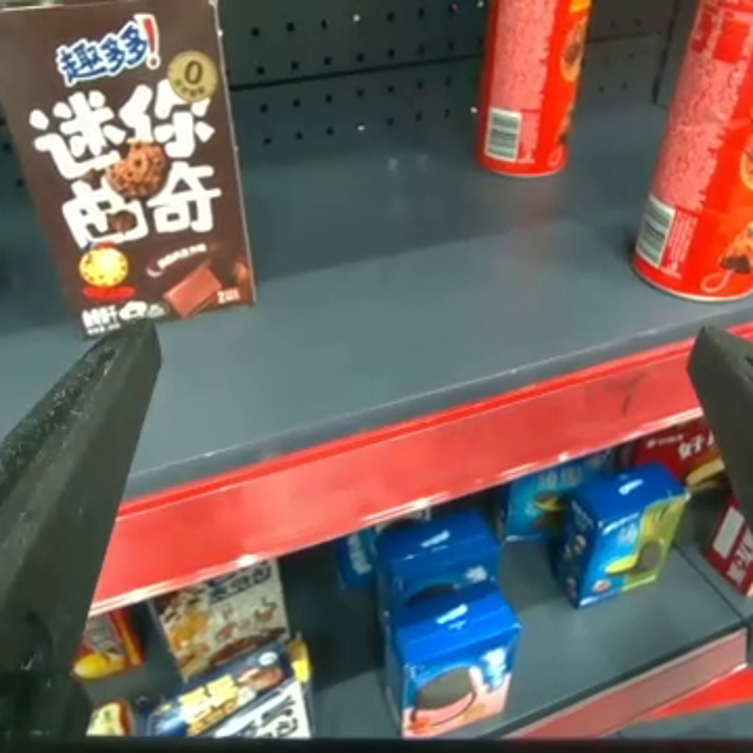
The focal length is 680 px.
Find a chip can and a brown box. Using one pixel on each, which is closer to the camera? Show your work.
Chip can: pixel (530, 32), depth: about 45.8 cm
Brown box: pixel (107, 76), depth: about 28.7 cm
Compare the depths: 28.7 < 45.8
Closer to the camera: brown box
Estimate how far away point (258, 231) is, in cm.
42.4
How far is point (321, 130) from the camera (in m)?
0.506
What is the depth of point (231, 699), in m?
0.492
